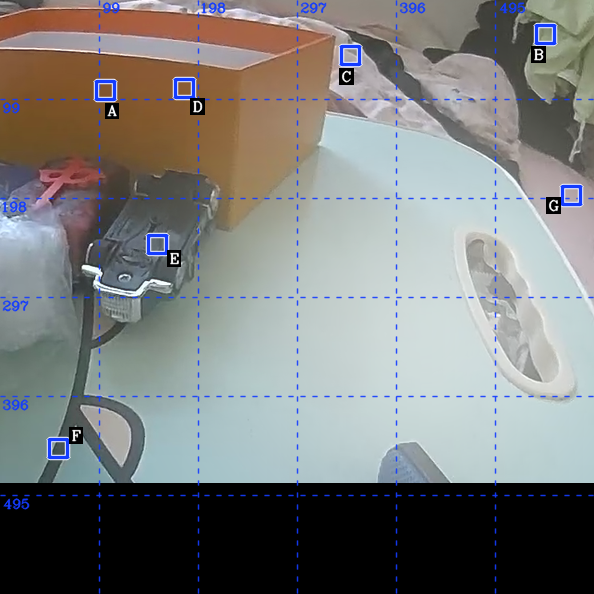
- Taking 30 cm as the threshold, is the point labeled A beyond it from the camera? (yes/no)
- No.
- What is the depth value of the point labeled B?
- Somewhere near 85.9 cm.
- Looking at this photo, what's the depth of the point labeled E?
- Approximately 13.9 cm.
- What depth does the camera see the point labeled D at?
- About 16.3 cm from the camera.
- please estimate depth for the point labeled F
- Depth: 10.0 cm.
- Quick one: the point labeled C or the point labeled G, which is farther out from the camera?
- The point labeled G is farther.
